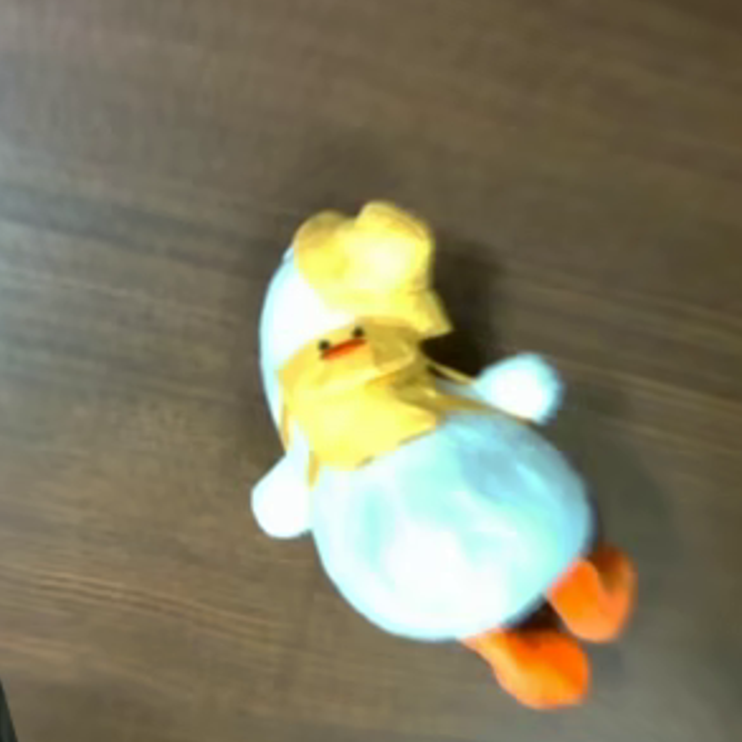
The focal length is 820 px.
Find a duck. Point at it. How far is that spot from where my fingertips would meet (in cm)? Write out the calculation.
Where the fingertips would meet: pixel (426, 719), depth ≈ 9.5 cm
Duck: pixel (426, 484), depth ≈ 20.8 cm
Forward = object depth − fingertip depth = 20.8 − 9.5 = 11.3 cm
Right of the fingertips ≈ 0.0 cm
Down from the fingertips ≈ -1.8 cm
Total distance = √(forward² + right² + down²) = √(11.3² + 0.0² + (-1.8)²) = 11.4 cm
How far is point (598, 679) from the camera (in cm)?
29.4
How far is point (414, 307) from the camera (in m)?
0.238
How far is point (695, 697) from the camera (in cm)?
29.7
